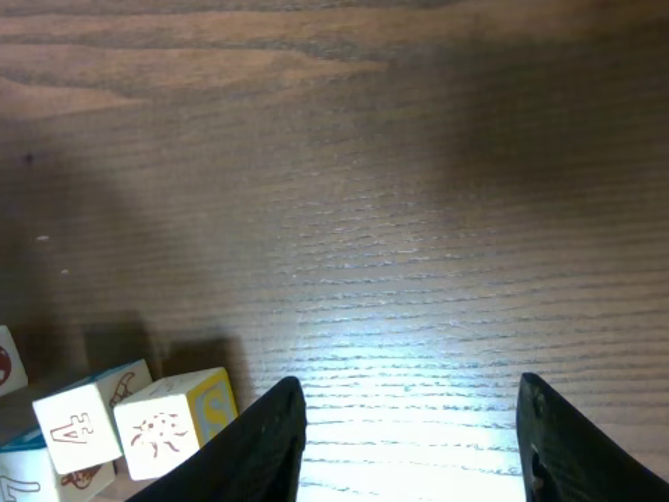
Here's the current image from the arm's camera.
By my estimate, the pale block at (74, 413) is 17.1 centimeters from the camera.
The approach depth from the fingertips to the ladybird block at (179, 412) is about 5.3 centimeters.
Horizontally, the ladybird block at (179, 412) is offset from the gripper to the left.
The lateral offset of the pale block at (74, 413) from the gripper fingertips is 12.6 centimeters to the left.
